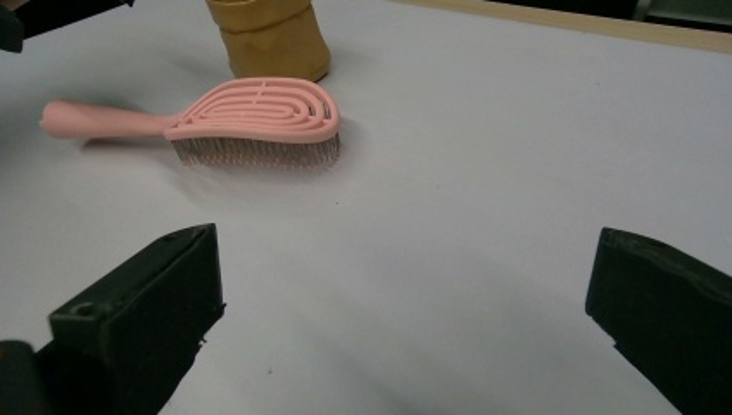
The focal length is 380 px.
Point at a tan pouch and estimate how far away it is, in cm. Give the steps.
Pixel: (270, 30)
Edge pixels: (223, 40), (323, 40)
Span in pixels = 323 − 223 = 100 px
Real span ≈ 7.9 cm
Distance from the camera = focal length × real span ÷ span in pixels = 380 × 7.9 ÷ 100 = 30.0 cm
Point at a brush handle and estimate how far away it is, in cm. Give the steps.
Pixel: (75, 120)
Edge pixels: (108, 108), (108, 137)
Span in pixels = 137 − 108 = 29 px
Real span ≈ 2.2 cm
Distance from the camera = focal length × real span ÷ span in pixels = 380 × 2.2 ÷ 29 = 28.8 cm
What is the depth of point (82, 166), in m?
0.284
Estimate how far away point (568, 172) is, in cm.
21.7
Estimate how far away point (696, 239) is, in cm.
17.6
